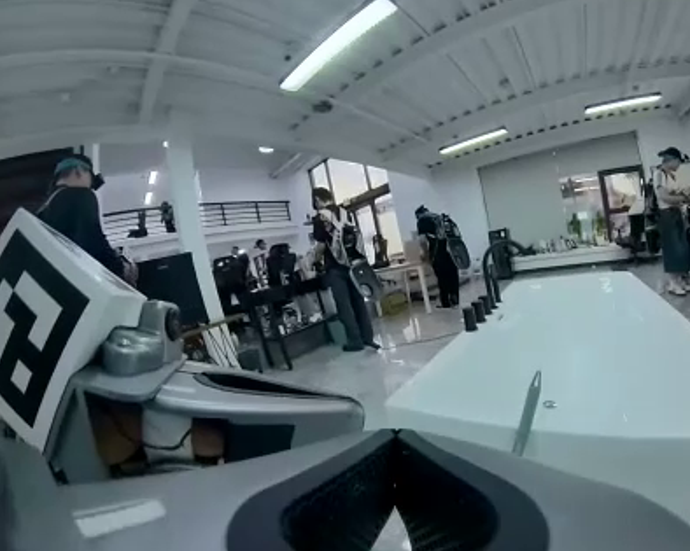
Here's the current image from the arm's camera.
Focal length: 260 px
Seen from the camera, which is farther off, point [485, 306] or point [295, 296]? point [295, 296]
If you measured straight from point [456, 100] to point [631, 216] with a ruler, what would you get in metres? Number only. 3.38
From where the camera sits, does point [456, 100] lie nearer than point [366, 359]? no
Please report the distance between the lens and point [260, 121]. Report lengths in metres. Number only. 3.06
